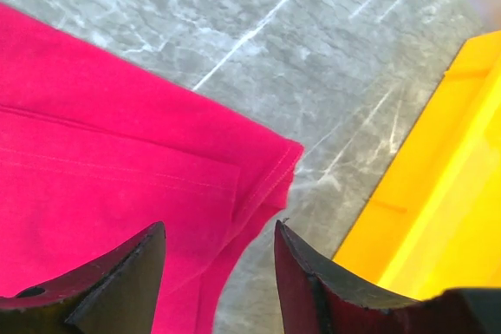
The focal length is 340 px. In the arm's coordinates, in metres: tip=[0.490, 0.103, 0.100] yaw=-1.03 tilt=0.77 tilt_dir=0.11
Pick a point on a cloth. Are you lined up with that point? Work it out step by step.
Cloth: pixel (76, 149)
Spot straight below the gripper: (178, 198)
Offset right in the image ≈ -0.057 m
Offset up in the image ≈ 0.032 m
Image right, in the arm's axes = (cos(yaw), sin(yaw)) = (cos(-1.03), sin(-1.03)) = (0.515, -0.857)
Image up, in the arm's axes = (-sin(yaw), cos(yaw)) = (0.857, 0.515)
Move = offset right × image right + offset up × image up = -0.057 × (0.515, -0.857) + 0.032 × (0.857, 0.515) = (-0.002, 0.065) m
New position = tip + move = (0.490, 0.103) + (-0.002, 0.065) = (0.488, 0.168) m
Length of the move = √((-0.002)² + 0.065²) = 0.065 m
Lined up (within 0.02 m)? 0.065 ≥ 0.02, so no
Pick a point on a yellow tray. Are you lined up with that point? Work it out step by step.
Yellow tray: pixel (452, 225)
Spot straight below the gripper: (178, 198)
Offset right in the image ≈ 0.282 m
Offset up in the image ≈ -0.053 m
Image right, in the arm's axes = (cos(yaw), sin(yaw)) = (cos(-1.03), sin(-1.03)) = (0.515, -0.857)
Image up, in the arm's axes = (-sin(yaw), cos(yaw)) = (0.857, 0.515)
Move = offset right × image right + offset up × image up = 0.282 × (0.515, -0.857) + (-0.053) × (0.857, 0.515) = (0.100, -0.269) m
New position = tip + move = (0.490, 0.103) + (0.100, -0.269) = (0.590, -0.166) m
Length of the move = √(0.100² + (-0.269)²) = 0.287 m
Lined up (within 0.02 m)? 0.287 ≥ 0.02, so no
